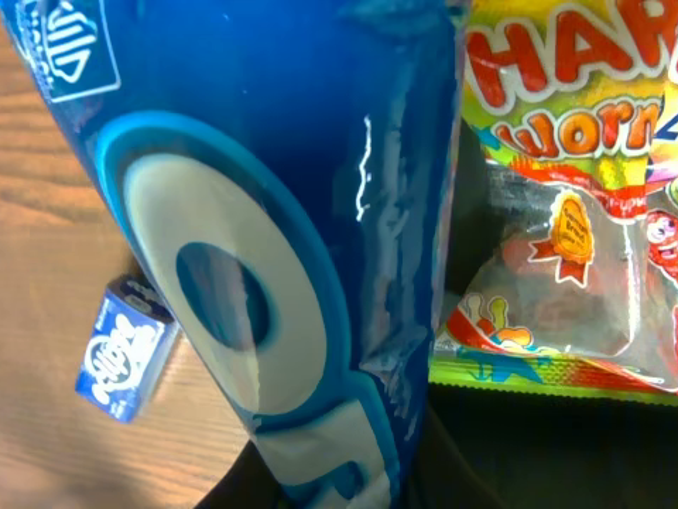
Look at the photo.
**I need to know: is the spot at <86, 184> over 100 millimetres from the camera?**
Yes.

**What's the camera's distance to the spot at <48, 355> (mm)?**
284 millimetres.

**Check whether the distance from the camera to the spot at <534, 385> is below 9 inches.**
Yes.

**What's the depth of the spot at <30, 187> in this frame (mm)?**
249 millimetres.

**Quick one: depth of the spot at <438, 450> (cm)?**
6.5 centimetres.

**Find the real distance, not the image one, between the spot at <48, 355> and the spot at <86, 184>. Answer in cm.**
11.9 centimetres.

